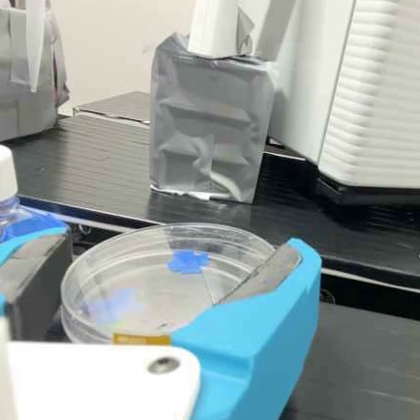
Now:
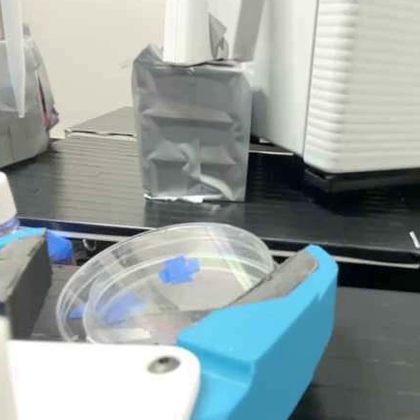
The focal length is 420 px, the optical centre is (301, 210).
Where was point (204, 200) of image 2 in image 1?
[211, 198]
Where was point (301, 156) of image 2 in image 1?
[316, 164]
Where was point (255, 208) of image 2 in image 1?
[261, 212]
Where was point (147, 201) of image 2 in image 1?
[152, 193]
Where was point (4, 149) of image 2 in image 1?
[10, 122]
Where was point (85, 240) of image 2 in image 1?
[82, 225]
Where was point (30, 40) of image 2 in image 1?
[50, 12]
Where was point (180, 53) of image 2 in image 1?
[206, 45]
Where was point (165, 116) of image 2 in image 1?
[182, 108]
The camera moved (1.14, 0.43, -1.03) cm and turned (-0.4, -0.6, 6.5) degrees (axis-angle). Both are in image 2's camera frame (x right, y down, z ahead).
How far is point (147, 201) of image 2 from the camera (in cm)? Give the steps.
In image 1: (152, 193)
Lens distortion: small
With the camera's turn undone = (152, 193) rotated by (0.4, 0.6, -6.5) degrees = (156, 207)
Shift in x = 156 - 147 = 9 px, too small to triangulate
Depth: about 36.2 cm
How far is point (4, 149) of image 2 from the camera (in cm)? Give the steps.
In image 1: (10, 122)
Lens distortion: too large to triangulate
Depth: about 40.0 cm
